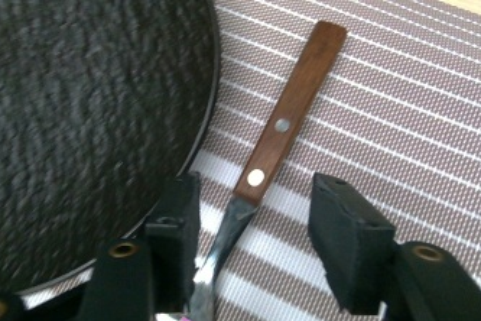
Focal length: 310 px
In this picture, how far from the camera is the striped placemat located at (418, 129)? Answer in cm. 14.7 cm.
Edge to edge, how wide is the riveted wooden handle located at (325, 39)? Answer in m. 0.013 m.
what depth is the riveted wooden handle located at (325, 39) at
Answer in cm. 15.0 cm.
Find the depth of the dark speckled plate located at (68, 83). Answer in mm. 155 mm.
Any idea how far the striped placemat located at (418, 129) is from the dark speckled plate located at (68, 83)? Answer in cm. 17.1 cm.
